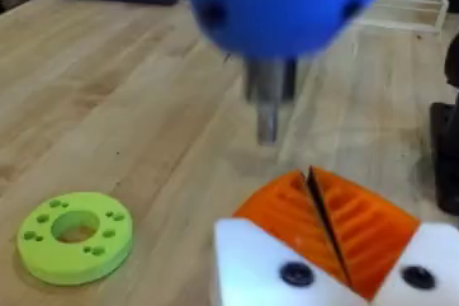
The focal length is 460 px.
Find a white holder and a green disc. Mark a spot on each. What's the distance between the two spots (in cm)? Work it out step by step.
White holder: pixel (402, 10), depth ≈ 77.1 cm
Green disc: pixel (76, 234), depth ≈ 37.8 cm
Difference in the image plane ≈ 53.6 cm
Depth difference = 77.1 − 37.8 = 39.3 cm
Total distance = √(difference in the image plane² + depth difference²) = √(53.6² + 39.3²) = 66.5 cm
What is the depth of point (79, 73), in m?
0.629
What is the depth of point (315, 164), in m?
0.472
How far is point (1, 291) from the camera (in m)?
0.339
